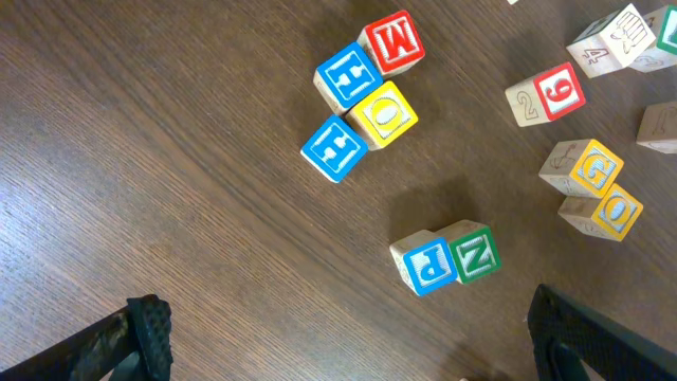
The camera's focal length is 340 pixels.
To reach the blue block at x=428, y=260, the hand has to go right.
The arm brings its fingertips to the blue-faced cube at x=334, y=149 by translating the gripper 0.002 metres to the left, 0.004 metres up and 0.124 metres forward.
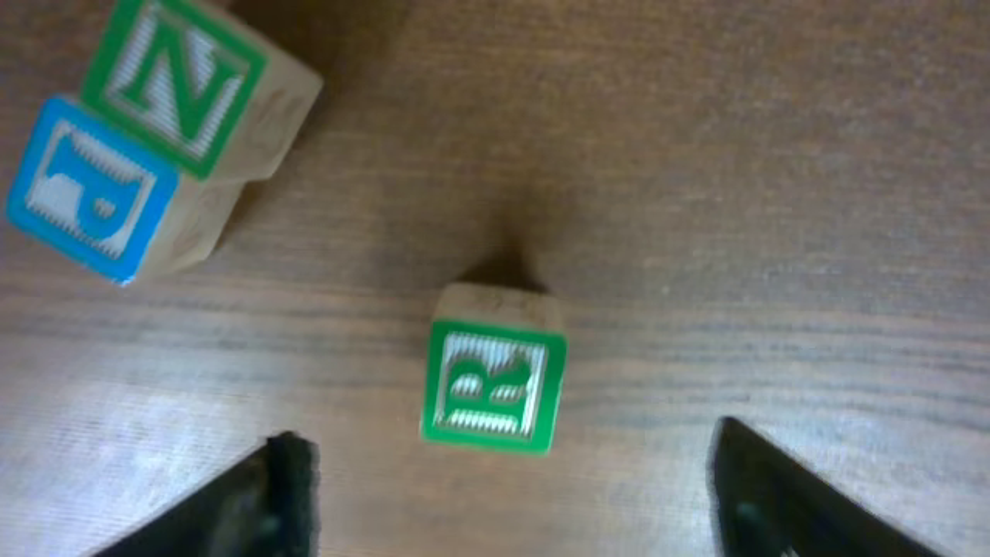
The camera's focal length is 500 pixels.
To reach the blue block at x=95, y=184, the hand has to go left.
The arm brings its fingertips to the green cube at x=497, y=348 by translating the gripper 0.001 metres to the right, 0.010 metres up and 0.021 metres forward.
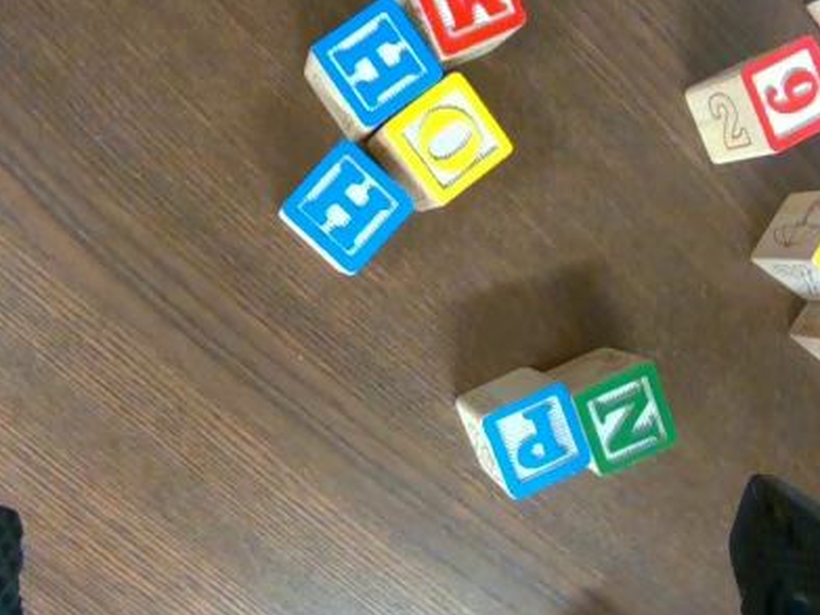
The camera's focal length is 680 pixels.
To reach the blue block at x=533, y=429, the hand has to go right.
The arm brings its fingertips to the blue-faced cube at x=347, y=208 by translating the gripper 0.002 metres to the left, 0.004 metres up and 0.124 metres forward.
